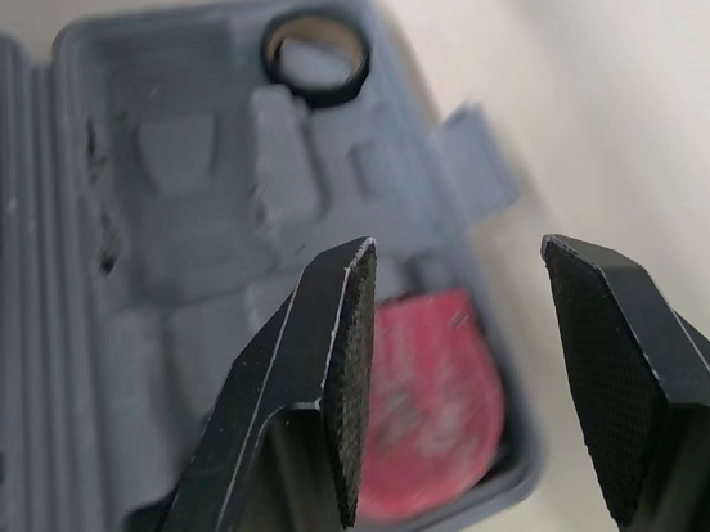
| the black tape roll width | 40 millimetres |
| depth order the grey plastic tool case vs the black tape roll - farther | the black tape roll |
